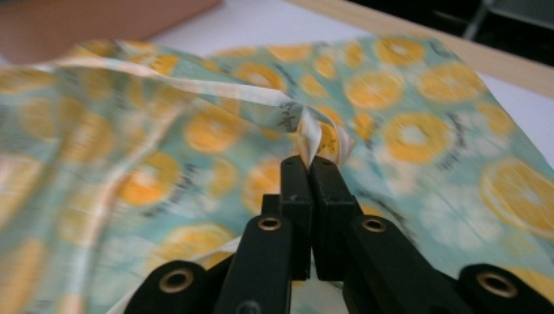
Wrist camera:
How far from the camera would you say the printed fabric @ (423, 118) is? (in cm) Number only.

22.3

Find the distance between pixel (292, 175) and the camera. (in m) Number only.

0.091

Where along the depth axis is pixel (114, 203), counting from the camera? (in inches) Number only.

7.2

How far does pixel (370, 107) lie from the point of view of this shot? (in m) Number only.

0.236

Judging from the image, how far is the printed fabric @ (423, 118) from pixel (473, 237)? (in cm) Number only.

9.7

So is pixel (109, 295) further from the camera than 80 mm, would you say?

Yes

